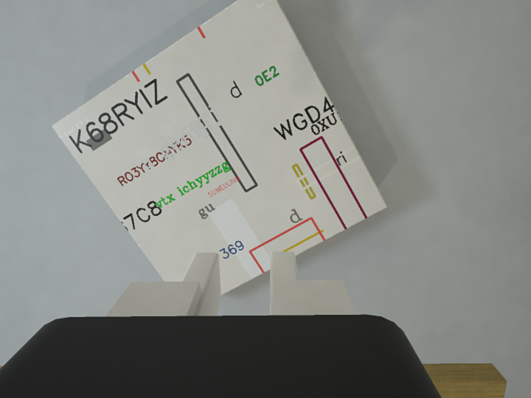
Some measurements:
How far must the end effector travel sideways and vertically to aim directly at the point at <278, 61>? [inches] A rough figure will do.

Right: 1 inch, up: 3 inches.

Which way and how far, horizontally and vertically, to line the fingers up with the point at <298, 1>? [inches] A rough figure will do.

Right: 1 inch, up: 5 inches.

The box @ <223, 149> closer than 7.7 inches to the fingertips?

Yes.

If the end effector wanted to touch the point at <357, 281>, how should it shift along each of its own axes? [inches] A rough figure will do.

Right: 3 inches, down: 3 inches, forward: 5 inches.

How far should the end effector advance along its axis to be level with the point at <278, 61>? [inches] A rough figure will do.

4 inches.

What is the projected distance from the fingertips to the point at <298, 1> along the approach direction? [inches] A rough figure will do.

5 inches.

